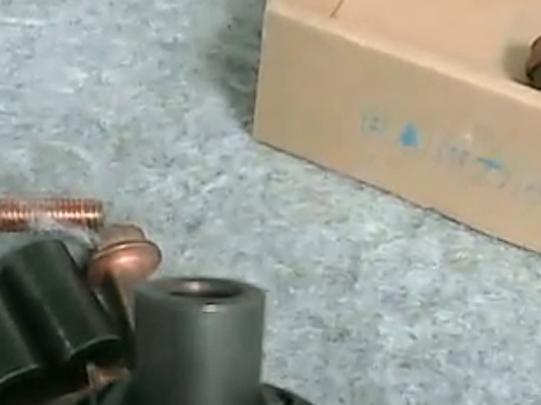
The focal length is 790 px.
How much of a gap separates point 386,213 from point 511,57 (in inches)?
3.33

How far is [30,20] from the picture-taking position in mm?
268

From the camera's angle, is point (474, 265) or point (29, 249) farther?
point (474, 265)

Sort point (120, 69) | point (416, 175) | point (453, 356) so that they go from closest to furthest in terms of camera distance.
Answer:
point (453, 356), point (416, 175), point (120, 69)

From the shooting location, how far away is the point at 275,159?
24.0 centimetres

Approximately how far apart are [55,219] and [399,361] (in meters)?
0.099

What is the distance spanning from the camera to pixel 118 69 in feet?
0.845

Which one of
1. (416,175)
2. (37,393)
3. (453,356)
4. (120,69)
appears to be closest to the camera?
(37,393)

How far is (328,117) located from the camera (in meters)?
0.222

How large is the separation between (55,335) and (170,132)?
82 millimetres

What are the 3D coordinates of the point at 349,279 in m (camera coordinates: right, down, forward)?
(0.022, 0.021, 0.216)

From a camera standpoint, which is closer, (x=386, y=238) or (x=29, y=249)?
(x=29, y=249)

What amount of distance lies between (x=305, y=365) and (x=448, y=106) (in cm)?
7.4

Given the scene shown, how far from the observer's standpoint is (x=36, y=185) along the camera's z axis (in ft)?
0.738

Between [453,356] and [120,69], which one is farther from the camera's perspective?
[120,69]

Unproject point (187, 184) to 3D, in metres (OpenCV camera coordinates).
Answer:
(-0.024, -0.005, 0.231)

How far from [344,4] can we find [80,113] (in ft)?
0.340

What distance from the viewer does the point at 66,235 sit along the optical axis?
0.215 metres

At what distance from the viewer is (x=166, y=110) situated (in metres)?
0.249

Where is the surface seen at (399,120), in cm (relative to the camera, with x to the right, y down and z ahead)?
(3.4, -2.1, 21.3)

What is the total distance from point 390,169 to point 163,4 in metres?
0.107

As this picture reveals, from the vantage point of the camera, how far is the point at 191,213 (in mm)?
224

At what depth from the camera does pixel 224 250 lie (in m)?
0.217
